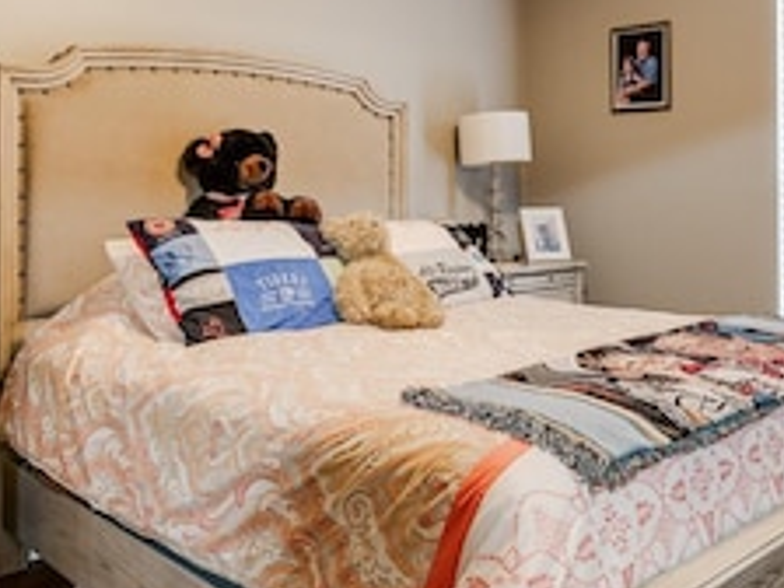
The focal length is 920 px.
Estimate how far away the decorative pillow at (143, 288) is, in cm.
258.2
